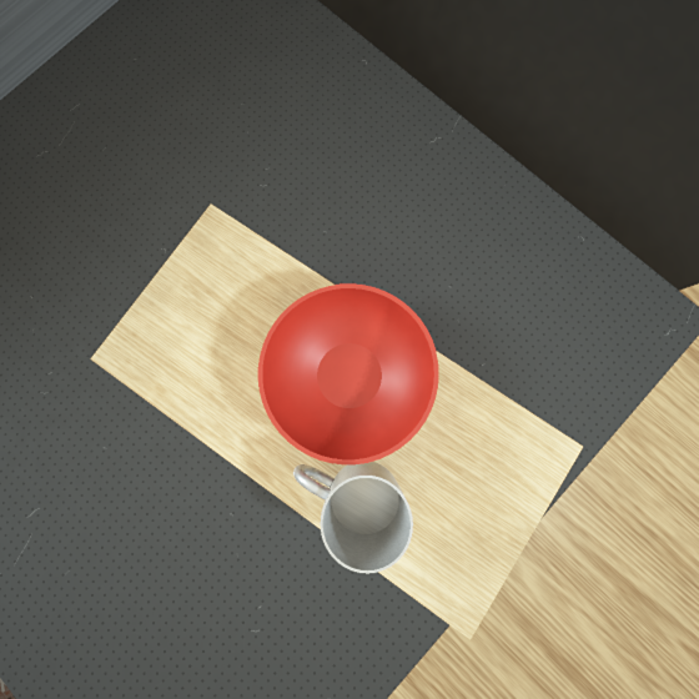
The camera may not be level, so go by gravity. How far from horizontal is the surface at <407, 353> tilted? 46°
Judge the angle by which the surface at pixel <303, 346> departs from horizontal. 39°
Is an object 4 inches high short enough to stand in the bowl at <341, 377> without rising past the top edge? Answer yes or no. no
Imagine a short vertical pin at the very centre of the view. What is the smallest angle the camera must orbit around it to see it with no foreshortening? 82°
